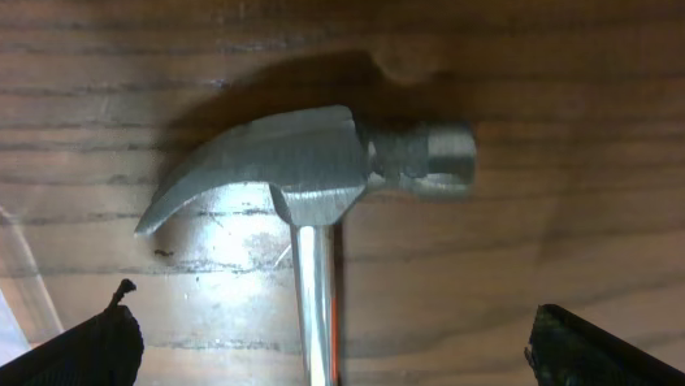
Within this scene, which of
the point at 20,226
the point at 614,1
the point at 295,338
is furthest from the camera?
the point at 295,338

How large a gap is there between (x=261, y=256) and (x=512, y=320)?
0.244 ft

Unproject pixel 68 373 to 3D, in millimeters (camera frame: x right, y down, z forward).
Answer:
(-46, 30, 69)

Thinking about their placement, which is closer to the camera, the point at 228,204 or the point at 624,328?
the point at 228,204

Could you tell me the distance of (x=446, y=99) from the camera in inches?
3.44

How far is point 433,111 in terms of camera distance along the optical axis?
0.089 meters

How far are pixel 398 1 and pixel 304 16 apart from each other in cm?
1.7

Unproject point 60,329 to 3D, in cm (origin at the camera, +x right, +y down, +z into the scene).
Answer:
(-8.1, 3.9, 11.8)

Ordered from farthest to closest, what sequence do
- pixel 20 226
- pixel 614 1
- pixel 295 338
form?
pixel 295 338 → pixel 20 226 → pixel 614 1

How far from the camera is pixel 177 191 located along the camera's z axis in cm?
8.4

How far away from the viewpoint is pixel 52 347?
7.0 cm

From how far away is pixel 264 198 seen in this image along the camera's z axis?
9.8 centimetres

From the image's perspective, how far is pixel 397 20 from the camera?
7.9 cm

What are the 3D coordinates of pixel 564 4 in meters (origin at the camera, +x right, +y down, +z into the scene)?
(0.041, -0.035, 0.079)

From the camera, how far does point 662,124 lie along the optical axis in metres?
0.092

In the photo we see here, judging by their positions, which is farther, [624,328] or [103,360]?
[624,328]

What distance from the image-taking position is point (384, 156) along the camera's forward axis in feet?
0.257

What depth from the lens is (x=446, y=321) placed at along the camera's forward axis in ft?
0.401

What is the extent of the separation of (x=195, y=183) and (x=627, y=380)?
8.2cm

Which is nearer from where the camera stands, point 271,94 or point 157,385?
point 271,94

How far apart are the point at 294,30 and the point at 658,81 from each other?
7.5cm
